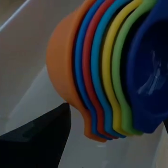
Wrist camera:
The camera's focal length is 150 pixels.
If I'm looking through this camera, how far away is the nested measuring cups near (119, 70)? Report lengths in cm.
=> 6.4 centimeters.
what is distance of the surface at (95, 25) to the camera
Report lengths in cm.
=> 6.7 centimeters.
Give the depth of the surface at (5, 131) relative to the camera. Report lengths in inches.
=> 5.7 inches.
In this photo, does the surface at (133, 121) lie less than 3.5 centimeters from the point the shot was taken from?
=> No.
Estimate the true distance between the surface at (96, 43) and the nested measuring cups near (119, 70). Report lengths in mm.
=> 15 millimeters.
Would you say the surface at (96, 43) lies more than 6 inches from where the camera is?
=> No.
